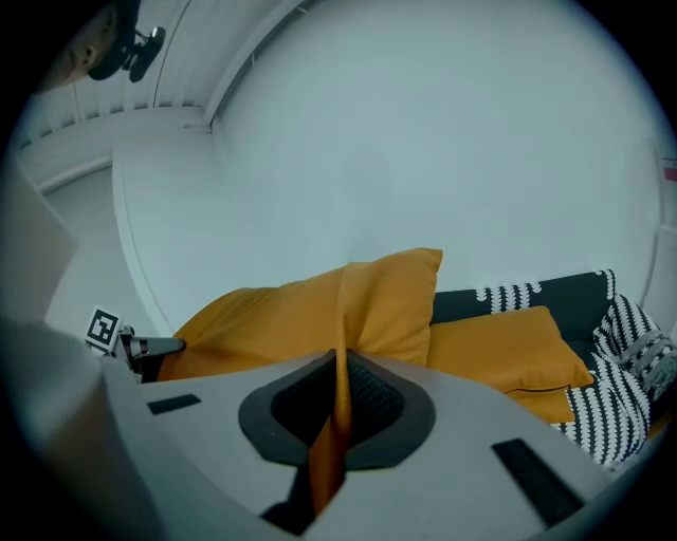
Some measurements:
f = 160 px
- Out of the spot at pixel x=246, y=191 and the spot at pixel x=318, y=255, which is closer in? Format: JSON
- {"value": "spot at pixel x=318, y=255"}
- From where this photo was taken, how far away is the spot at pixel x=272, y=223 (inches)? Format: JSON
- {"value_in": 46.2}
- Between the spot at pixel x=262, y=202 and the spot at pixel x=449, y=316, what's closest to the camera? Format: JSON
- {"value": "spot at pixel x=449, y=316"}
- Looking at this photo, would you say the spot at pixel x=331, y=191 is nearer to the camera than the spot at pixel x=286, y=186? Format: JSON
- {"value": true}
